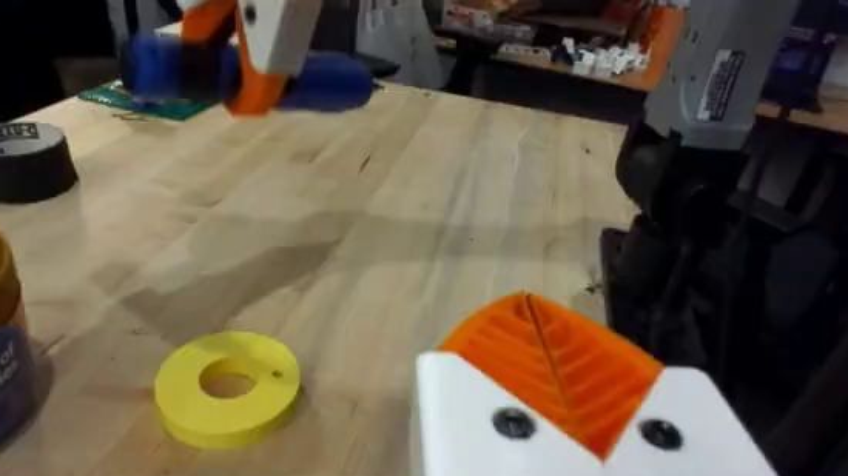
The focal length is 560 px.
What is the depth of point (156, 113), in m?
0.746
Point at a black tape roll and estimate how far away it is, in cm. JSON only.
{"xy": [19, 160], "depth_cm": 51.0}
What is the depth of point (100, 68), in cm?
216.0
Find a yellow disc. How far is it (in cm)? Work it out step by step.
Position in the image: (212, 422)
Endpoints: (160, 406), (297, 372)
Apparent span = sqrt((297 - 160)^2 + (406 - 372)^2) = 141 px
Physical span ≈ 8.4 cm
Depth = focal length * physical span / apparent span = 560 * 8.4 / 141 = 33.4 cm
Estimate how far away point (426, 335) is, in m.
0.429
